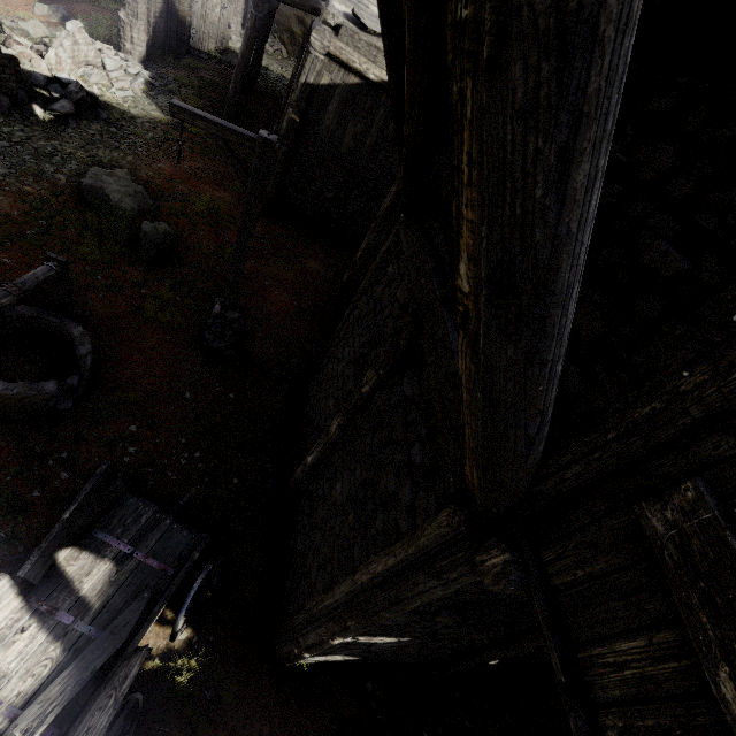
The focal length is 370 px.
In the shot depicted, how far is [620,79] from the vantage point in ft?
2.90

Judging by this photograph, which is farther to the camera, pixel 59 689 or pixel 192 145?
pixel 192 145

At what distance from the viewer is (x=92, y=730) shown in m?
3.66

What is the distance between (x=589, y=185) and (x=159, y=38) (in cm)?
2327

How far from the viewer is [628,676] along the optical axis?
172 cm

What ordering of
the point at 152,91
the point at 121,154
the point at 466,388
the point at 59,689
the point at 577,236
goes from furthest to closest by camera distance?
the point at 152,91, the point at 121,154, the point at 59,689, the point at 466,388, the point at 577,236

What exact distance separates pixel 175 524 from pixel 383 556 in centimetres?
382

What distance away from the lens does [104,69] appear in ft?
43.7

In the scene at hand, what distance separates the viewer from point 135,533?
5344 mm

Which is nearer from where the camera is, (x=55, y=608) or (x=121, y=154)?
(x=55, y=608)

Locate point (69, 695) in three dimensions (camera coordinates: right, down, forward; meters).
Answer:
(-3.21, 3.52, 3.96)

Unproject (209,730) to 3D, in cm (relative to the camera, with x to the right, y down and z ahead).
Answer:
(-212, 486, 493)

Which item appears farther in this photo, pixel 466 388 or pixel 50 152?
pixel 50 152

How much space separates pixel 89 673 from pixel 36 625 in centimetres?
91

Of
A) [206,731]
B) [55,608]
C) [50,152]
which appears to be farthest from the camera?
[50,152]

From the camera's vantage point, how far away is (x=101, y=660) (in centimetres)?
422

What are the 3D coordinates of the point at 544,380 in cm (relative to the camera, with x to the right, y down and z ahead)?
(74, 5, 154)

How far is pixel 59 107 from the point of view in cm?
1086

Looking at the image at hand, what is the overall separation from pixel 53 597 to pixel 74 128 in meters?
13.0

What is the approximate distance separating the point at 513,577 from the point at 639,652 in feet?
2.13

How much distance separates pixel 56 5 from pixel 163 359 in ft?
66.4

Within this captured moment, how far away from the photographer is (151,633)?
5.29 meters

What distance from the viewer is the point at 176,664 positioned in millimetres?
5125
